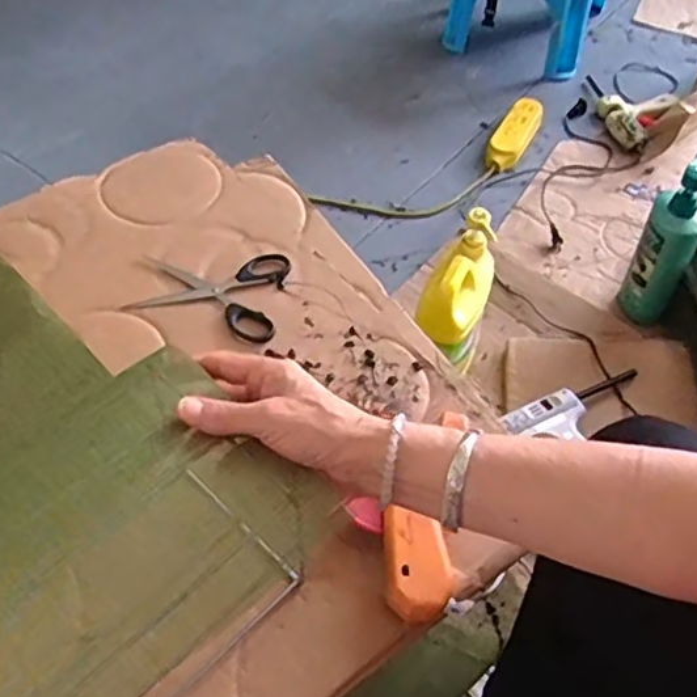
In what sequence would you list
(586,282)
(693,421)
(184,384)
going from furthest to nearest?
(586,282) > (693,421) > (184,384)

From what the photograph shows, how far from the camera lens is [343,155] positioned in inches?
53.80

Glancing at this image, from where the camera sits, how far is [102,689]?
37.0 centimetres

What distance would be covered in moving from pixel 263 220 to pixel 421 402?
10.09 inches

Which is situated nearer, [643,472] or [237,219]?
[643,472]

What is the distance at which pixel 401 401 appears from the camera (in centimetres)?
63.0

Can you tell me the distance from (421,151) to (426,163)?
31 mm

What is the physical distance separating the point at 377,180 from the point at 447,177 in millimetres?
124

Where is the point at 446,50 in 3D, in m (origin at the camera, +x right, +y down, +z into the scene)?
(0.202, -0.608, 1.546)

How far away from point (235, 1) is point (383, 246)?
0.727 meters

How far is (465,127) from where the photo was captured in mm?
1412

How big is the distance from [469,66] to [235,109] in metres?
0.507

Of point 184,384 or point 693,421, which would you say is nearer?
point 184,384

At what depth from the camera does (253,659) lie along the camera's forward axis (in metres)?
0.502

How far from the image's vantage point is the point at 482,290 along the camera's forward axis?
3.043ft

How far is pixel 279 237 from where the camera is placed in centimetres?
73.8

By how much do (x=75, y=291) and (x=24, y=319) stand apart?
5.0cm

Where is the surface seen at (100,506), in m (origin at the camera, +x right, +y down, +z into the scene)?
(-0.134, 0.086, 0.408)

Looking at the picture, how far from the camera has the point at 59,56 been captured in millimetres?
1560

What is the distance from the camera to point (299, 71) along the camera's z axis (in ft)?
4.759

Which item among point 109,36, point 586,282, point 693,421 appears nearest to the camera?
point 693,421

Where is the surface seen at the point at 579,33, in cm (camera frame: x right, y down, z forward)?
(45.1, -61.1, 145.3)

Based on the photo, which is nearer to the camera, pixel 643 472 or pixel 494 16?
pixel 643 472
